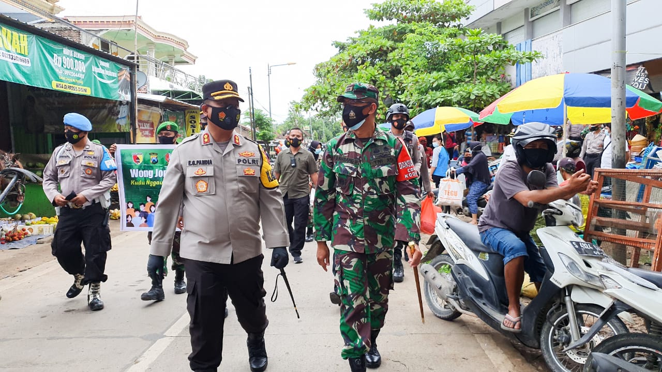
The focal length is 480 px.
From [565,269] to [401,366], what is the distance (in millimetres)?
1361

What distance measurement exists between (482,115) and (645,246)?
5.06 m

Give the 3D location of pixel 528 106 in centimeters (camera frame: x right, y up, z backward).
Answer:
(279, 112, -672)

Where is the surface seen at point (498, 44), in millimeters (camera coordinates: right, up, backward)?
(5311, 4490, -15156)

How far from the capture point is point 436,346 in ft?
12.9

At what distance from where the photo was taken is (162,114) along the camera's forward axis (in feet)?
61.1

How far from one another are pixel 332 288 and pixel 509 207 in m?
2.66

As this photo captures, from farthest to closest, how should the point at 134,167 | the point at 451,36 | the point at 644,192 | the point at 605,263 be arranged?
1. the point at 451,36
2. the point at 134,167
3. the point at 644,192
4. the point at 605,263

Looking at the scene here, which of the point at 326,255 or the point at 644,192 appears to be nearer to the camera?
the point at 326,255

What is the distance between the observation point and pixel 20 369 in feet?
12.0

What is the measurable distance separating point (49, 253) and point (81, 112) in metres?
6.59

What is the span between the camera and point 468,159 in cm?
990

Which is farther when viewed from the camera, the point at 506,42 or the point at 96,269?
the point at 506,42

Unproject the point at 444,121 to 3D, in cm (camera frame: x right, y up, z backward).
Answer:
(254, 144, -1067)

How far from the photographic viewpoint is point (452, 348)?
390 cm

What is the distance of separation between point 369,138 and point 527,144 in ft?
3.70

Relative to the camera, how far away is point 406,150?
3434 mm

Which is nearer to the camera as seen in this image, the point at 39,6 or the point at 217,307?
the point at 217,307

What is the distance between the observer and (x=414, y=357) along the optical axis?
3713mm

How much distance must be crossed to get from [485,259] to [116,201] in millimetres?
10808

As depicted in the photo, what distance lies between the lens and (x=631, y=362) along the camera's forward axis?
260 cm

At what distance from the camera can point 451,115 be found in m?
10.8

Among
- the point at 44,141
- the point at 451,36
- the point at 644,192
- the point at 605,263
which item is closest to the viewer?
the point at 605,263
